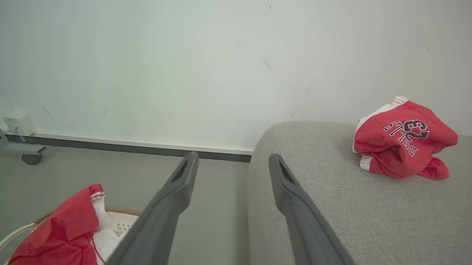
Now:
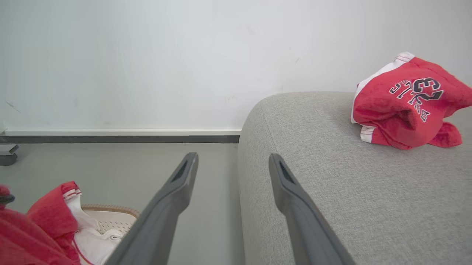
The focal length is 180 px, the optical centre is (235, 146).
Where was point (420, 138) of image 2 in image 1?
[409, 169]
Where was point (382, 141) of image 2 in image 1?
[379, 170]
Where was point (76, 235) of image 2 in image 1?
[95, 234]
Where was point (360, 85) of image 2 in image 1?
[361, 121]
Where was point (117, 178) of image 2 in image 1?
[132, 185]
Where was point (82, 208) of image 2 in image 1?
[106, 209]
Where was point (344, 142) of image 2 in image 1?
[345, 169]
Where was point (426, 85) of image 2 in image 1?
[414, 126]
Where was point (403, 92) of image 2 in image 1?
[395, 131]
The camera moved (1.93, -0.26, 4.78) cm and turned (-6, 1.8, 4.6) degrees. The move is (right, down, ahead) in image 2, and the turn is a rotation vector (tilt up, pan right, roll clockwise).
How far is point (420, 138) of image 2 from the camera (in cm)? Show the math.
Same point in image 1: (409, 169)
Lens distortion: too large to triangulate
Depth ≈ 19.3 cm
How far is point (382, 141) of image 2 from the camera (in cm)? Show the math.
Same point in image 1: (379, 170)
Lens distortion: too large to triangulate
Depth ≈ 23.3 cm
